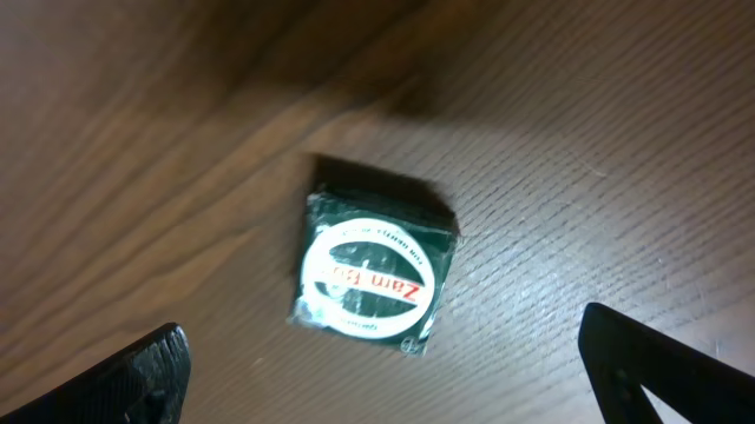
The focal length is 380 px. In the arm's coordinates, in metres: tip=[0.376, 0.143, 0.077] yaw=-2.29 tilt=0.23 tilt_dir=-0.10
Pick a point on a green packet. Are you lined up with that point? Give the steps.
Green packet: at (379, 243)
Spot straight below the gripper: (395, 258)
Gap right in the image ≈ -0.007 m
Gap up in the image ≈ 0.006 m
Image right, in the arm's axes = (cos(yaw), sin(yaw)) = (cos(-2.29), sin(-2.29)) = (-0.659, -0.752)
Image up, in the arm's axes = (-sin(yaw), cos(yaw)) = (0.752, -0.659)
Move = gap right × image right + gap up × image up = -0.007 × (-0.659, -0.752) + 0.006 × (0.752, -0.659) = (0.009, 0.001) m
New position = tip + move = (0.376, 0.143) + (0.009, 0.001) = (0.385, 0.144) m
Length of the move = √(0.009² + 0.001²) = 0.009 m
Lined up (within 0.02 m)? 0.009 < 0.02, so yes
